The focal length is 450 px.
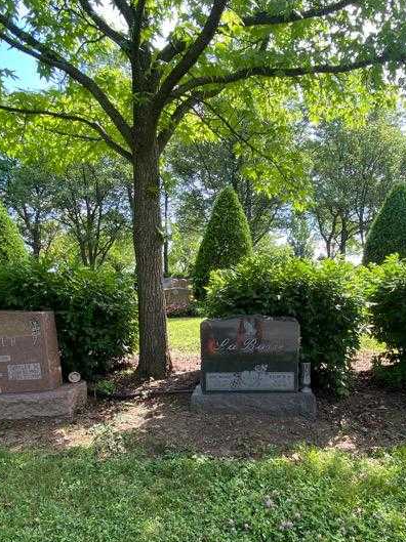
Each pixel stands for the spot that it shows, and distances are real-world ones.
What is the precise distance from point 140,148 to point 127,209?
24710 millimetres

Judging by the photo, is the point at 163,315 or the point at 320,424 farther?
the point at 163,315

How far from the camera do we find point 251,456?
12.5 ft

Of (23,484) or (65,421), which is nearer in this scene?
(23,484)

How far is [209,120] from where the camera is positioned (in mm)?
7737

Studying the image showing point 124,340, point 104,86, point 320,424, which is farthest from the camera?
point 104,86

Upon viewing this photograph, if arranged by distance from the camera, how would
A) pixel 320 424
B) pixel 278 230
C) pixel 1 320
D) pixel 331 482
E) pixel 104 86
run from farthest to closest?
pixel 278 230
pixel 104 86
pixel 1 320
pixel 320 424
pixel 331 482

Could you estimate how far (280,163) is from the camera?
7279 mm

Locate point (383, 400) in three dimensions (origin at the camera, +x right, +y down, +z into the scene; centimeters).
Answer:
(227, 163, 529)

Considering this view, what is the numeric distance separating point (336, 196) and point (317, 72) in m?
21.5

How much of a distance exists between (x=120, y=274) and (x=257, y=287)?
84.5 inches

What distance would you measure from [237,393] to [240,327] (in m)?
0.77

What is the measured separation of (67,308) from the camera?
19.2ft

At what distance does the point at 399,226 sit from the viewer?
14.4 m

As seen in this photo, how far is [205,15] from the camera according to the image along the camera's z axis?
16.3 ft

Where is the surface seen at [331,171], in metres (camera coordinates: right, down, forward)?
(7.18, -5.26, 25.47)

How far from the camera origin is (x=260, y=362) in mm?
5068

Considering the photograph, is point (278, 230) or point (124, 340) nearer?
point (124, 340)

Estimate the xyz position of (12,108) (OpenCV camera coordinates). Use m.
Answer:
(-2.52, -2.11, 6.70)

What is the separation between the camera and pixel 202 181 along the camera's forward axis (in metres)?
27.5

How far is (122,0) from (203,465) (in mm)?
5985

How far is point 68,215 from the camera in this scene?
30884 mm

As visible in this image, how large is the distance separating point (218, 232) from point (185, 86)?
1058 cm
